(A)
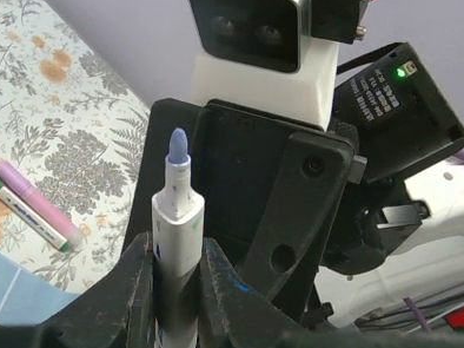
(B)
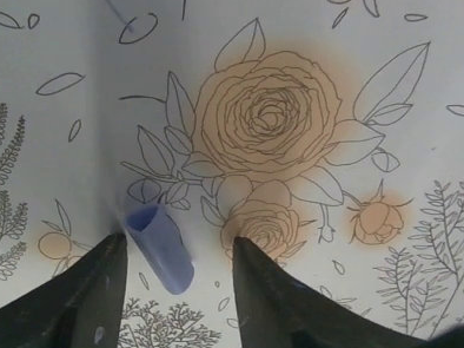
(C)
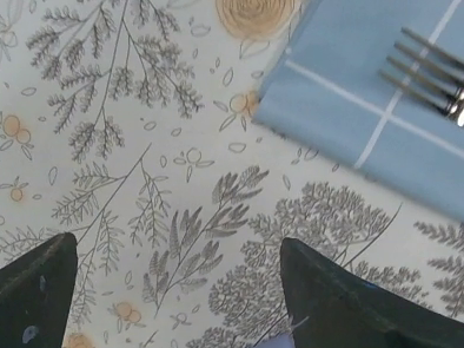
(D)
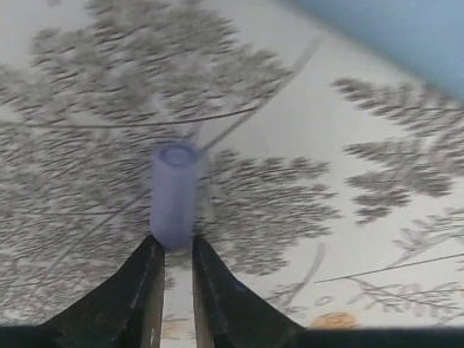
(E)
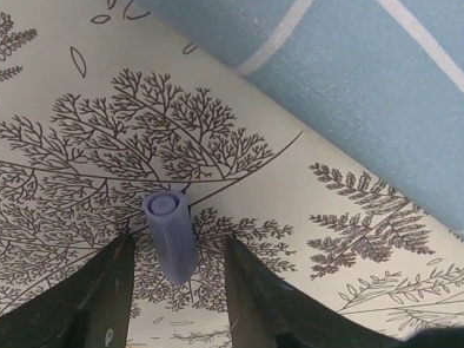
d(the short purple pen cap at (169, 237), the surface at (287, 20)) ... 7 cm.
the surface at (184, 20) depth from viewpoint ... 9 cm.
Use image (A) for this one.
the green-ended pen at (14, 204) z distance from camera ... 45 cm.
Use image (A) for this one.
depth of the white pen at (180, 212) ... 11 cm.
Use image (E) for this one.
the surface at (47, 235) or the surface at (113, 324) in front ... The surface at (113, 324).
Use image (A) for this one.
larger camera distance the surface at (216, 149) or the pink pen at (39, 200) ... The pink pen at (39, 200).
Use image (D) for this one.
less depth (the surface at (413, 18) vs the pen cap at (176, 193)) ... The surface at (413, 18).
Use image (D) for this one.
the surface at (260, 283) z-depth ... 17 cm.
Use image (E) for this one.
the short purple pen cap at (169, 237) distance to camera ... 13 cm.
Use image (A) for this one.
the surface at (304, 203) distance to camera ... 16 cm.
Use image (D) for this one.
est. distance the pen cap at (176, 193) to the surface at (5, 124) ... 5 cm.
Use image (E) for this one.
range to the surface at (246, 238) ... 15 cm.
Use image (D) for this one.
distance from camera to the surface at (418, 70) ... 10 cm.
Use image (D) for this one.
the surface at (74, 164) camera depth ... 12 cm.
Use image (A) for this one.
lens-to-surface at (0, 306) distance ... 39 cm.
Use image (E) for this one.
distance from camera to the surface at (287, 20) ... 9 cm.
